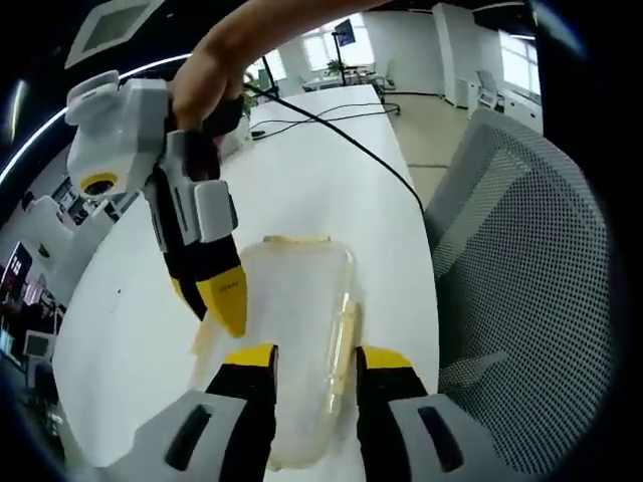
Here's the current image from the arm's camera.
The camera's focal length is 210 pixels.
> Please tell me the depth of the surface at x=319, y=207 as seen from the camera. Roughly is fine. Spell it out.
three hundred twenty-five millimetres
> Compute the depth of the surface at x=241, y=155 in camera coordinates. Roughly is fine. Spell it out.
six hundred five millimetres
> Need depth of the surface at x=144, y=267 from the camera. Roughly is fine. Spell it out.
three hundred forty-six millimetres
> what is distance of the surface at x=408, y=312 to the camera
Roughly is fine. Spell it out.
one hundred ninety millimetres
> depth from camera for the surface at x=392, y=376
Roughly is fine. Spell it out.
seventy-three millimetres
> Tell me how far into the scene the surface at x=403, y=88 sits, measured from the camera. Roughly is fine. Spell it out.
three thousand five hundred sixty-nine millimetres
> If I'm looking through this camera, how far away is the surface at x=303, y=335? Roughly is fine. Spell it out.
one hundred ninety-nine millimetres
